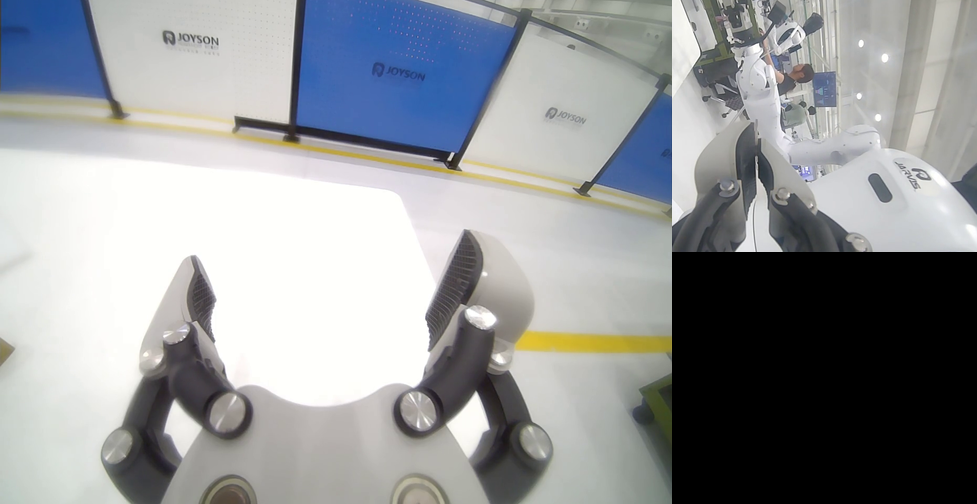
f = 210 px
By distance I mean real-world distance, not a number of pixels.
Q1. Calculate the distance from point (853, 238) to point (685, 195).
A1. 5.5 feet

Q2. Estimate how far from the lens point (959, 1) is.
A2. 11.6 feet

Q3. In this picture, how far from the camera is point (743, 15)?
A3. 1.5 feet

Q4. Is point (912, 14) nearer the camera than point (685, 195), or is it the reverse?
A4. point (685, 195)

